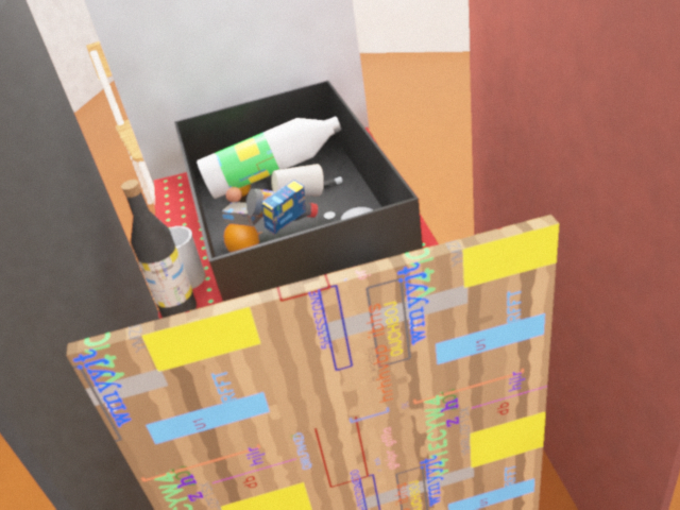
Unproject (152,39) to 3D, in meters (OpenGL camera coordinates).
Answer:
(-0.447, 0.513, -1.613)

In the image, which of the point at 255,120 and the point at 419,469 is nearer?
the point at 419,469

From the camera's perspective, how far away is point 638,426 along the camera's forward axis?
1425mm

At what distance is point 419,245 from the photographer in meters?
1.326

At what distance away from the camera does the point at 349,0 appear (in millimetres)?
1670

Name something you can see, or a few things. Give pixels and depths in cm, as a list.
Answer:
- cup (300, 175): 140.9 cm
- bottle (158, 256): 124.7 cm
- box (239, 215): 141.2 cm

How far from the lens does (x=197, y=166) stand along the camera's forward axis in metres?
1.744

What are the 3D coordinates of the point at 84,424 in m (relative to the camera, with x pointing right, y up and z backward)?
(-0.429, -0.285, -1.135)

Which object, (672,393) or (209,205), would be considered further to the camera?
(209,205)

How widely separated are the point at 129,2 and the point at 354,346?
3.564ft

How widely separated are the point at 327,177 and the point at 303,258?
1.514 ft

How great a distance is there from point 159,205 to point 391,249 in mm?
680

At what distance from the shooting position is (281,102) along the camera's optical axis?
1712mm

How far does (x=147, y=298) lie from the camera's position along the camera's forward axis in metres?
1.947

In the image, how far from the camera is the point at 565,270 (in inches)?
61.96

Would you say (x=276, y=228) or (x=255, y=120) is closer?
(x=276, y=228)

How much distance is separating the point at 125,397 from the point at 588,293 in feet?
3.409

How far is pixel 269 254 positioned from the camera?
123.1cm
